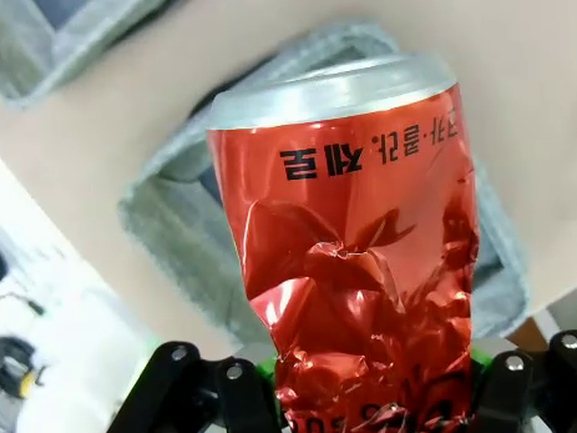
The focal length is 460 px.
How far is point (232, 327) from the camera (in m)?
0.354
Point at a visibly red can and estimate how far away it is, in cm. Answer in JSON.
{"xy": [344, 164], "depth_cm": 8.2}
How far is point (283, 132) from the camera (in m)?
0.082
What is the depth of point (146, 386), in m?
0.095
